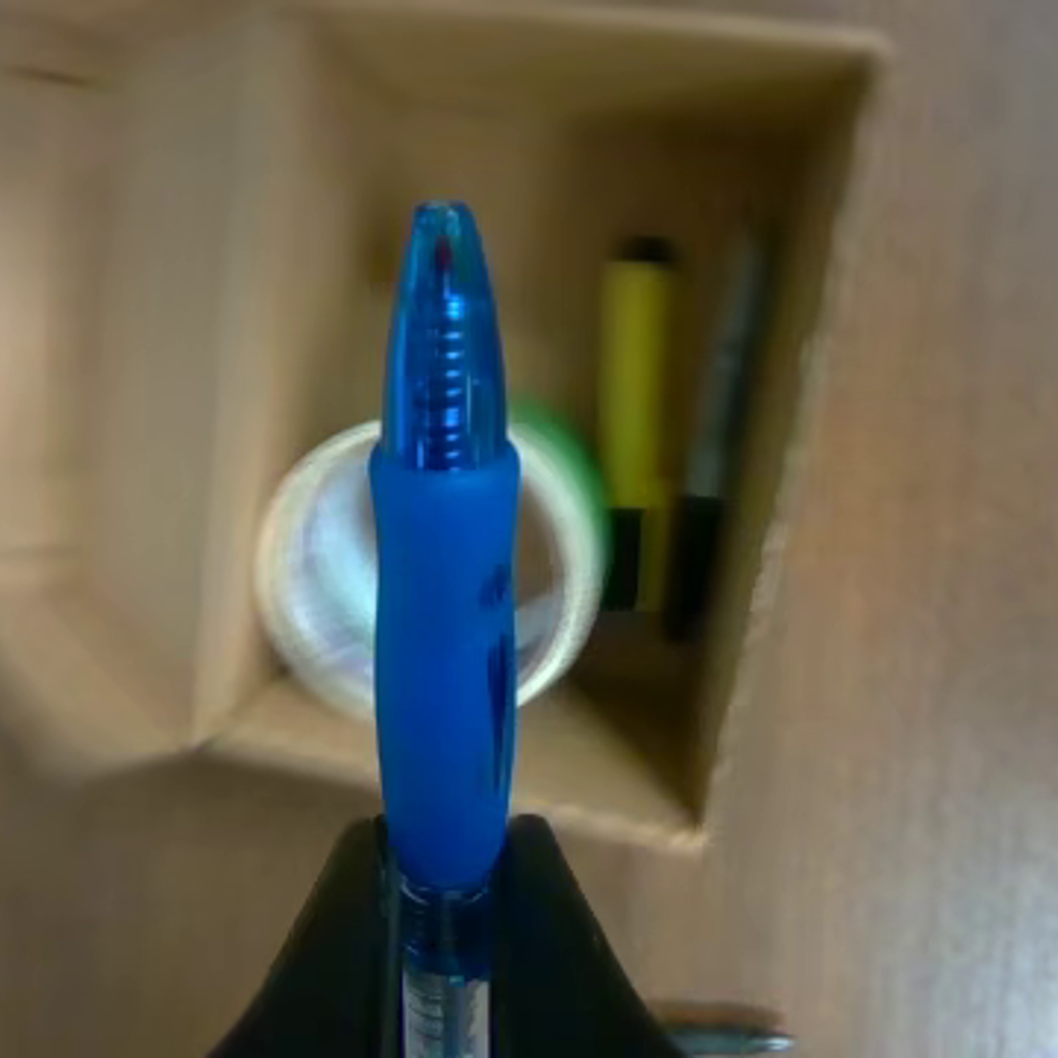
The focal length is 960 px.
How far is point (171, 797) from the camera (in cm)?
38.1
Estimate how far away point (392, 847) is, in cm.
8.3
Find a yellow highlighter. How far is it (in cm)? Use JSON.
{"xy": [639, 277], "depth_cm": 28.9}
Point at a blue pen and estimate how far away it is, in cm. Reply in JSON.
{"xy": [442, 471], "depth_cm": 7.3}
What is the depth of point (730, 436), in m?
0.303
